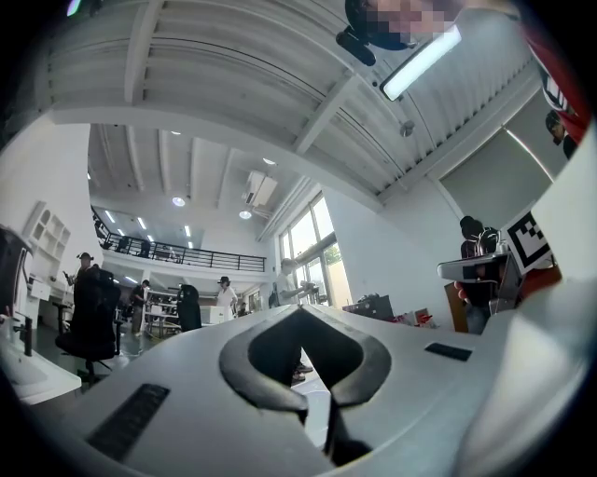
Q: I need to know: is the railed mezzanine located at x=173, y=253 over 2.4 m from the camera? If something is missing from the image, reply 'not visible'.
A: Yes.
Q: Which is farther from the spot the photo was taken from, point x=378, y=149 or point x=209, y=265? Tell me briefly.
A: Point x=209, y=265 is the more distant one.
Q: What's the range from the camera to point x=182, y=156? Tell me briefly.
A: Somewhere near 4.38 m.
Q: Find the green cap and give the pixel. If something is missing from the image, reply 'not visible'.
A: not visible
